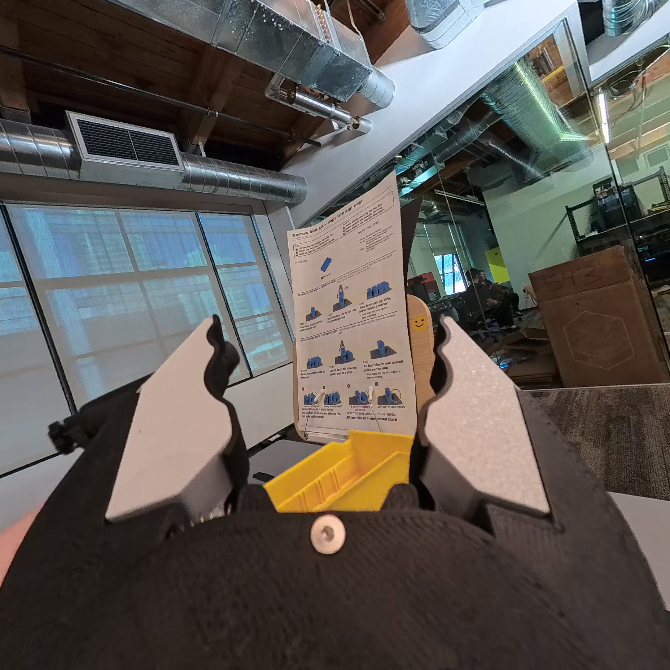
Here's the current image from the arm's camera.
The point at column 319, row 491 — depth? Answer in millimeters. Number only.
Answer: 326
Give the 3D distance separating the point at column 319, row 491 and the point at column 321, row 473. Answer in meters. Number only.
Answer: 0.018
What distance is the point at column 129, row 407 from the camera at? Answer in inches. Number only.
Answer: 3.1
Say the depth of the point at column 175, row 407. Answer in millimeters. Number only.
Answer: 80
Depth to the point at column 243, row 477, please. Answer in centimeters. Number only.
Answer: 7.8
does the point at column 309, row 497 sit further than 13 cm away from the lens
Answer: Yes
